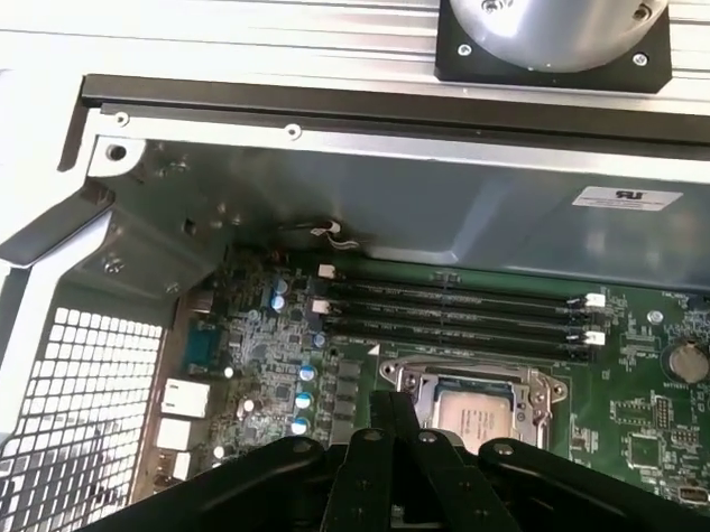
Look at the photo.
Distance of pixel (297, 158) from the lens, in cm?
16 centimetres
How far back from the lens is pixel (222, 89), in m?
0.12 metres
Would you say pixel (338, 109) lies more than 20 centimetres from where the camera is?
nope
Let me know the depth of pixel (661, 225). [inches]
7 inches
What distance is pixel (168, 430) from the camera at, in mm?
222 millimetres
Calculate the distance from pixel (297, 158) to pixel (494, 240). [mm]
104 millimetres
